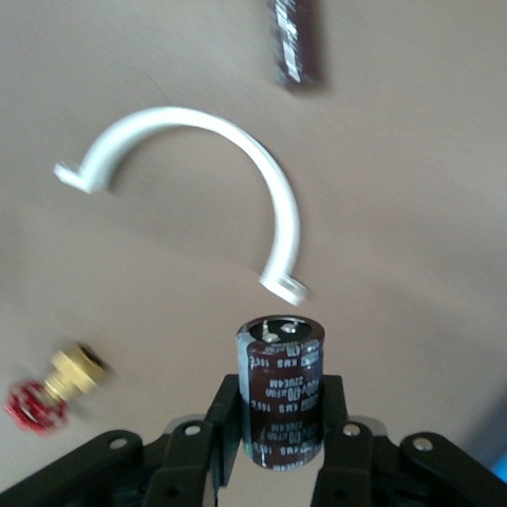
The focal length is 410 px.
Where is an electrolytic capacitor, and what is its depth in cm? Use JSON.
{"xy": [280, 393], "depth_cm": 13.1}
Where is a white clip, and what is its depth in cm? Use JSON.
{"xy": [266, 170], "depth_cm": 27.6}
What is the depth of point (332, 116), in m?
0.285
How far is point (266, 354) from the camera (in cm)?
12.8
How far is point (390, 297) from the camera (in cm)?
31.5
